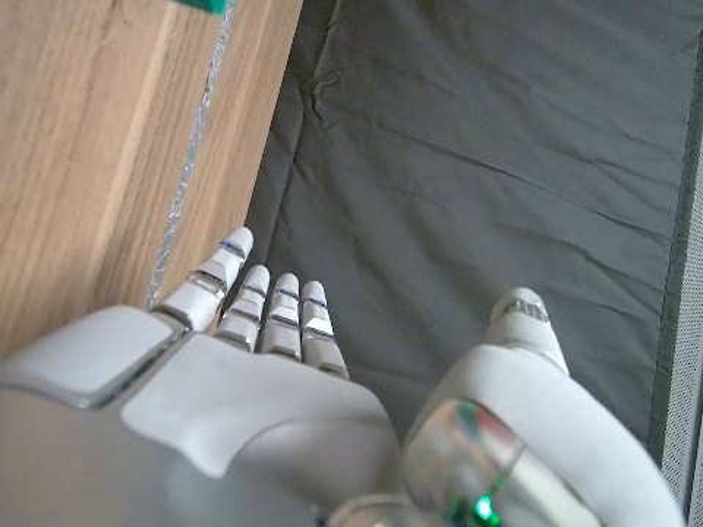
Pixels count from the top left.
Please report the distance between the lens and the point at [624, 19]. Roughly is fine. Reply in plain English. Maybe 739 millimetres.
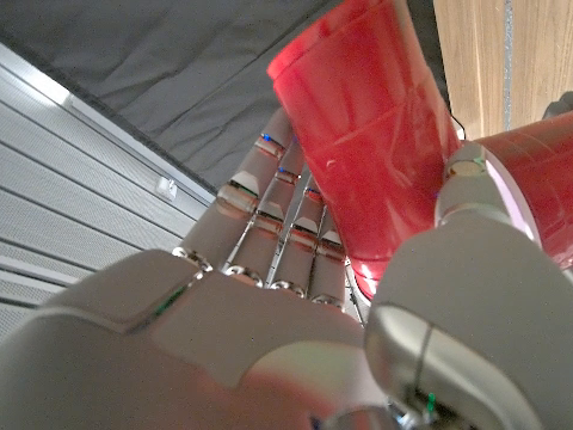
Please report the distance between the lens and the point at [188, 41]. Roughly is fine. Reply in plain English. Maybe 651 millimetres.
